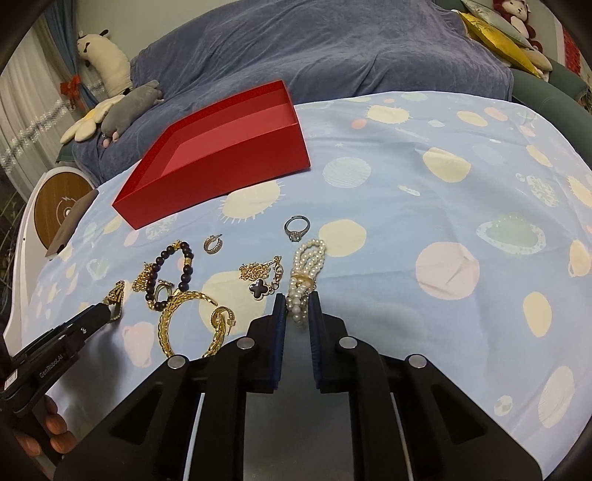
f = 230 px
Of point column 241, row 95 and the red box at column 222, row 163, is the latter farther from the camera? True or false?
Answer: False
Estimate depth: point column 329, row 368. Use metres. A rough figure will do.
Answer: Roughly 0.07 metres
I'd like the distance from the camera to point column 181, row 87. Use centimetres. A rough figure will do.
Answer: Roughly 96 centimetres
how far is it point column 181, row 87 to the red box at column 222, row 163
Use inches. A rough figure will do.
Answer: Roughly 49 inches
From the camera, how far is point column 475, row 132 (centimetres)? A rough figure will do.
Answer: Roughly 21 centimetres
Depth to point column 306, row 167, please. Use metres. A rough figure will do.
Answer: Roughly 0.22 metres
